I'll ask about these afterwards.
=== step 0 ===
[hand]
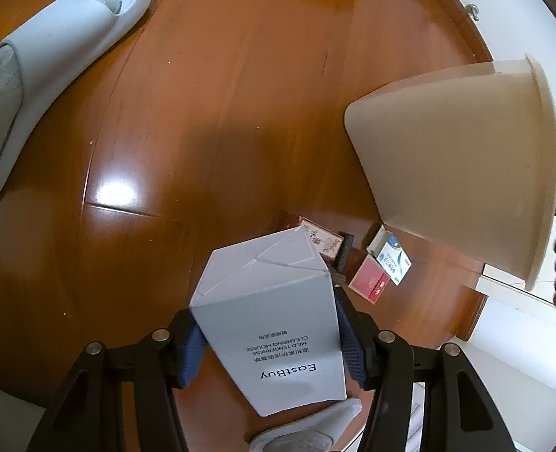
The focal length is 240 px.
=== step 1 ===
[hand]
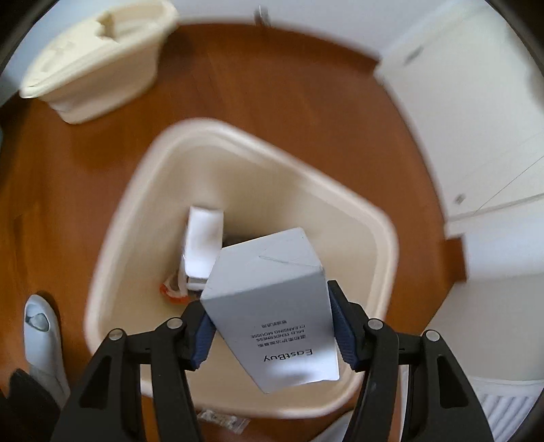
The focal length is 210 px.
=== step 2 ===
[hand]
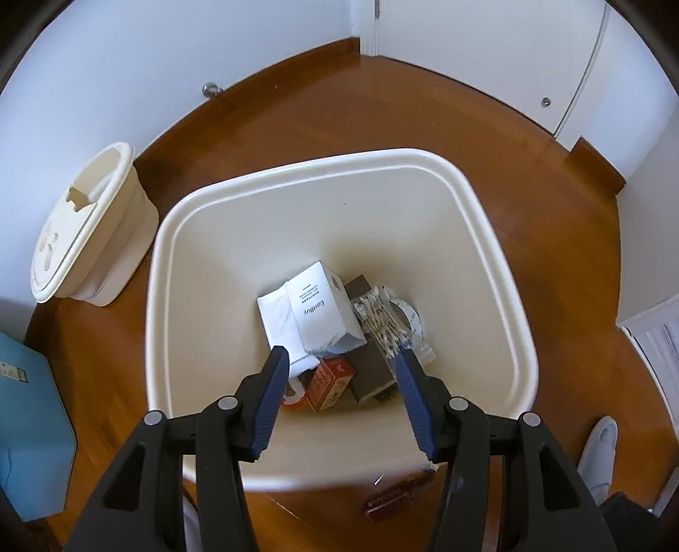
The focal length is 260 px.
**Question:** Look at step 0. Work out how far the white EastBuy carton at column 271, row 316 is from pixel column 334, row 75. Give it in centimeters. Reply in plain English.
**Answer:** 34.3 cm

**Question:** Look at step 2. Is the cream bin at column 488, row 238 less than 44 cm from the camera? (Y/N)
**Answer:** Y

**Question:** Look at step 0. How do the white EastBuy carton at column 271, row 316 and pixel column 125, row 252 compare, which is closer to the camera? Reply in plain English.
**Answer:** The closer one is the white EastBuy carton at column 271, row 316.

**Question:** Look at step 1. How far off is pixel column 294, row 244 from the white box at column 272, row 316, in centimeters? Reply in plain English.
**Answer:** 4.1 cm or so.

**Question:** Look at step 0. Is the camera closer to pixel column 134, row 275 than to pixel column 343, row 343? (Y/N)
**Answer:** N

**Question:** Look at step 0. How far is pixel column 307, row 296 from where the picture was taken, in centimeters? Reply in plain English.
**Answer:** Estimated at 8.7 cm.

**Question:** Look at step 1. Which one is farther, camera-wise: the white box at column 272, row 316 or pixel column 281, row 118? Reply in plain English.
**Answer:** Looks like pixel column 281, row 118.

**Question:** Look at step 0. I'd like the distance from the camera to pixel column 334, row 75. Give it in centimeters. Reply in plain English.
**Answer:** Approximately 29.4 cm.

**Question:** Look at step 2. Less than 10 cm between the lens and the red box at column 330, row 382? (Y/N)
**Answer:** N

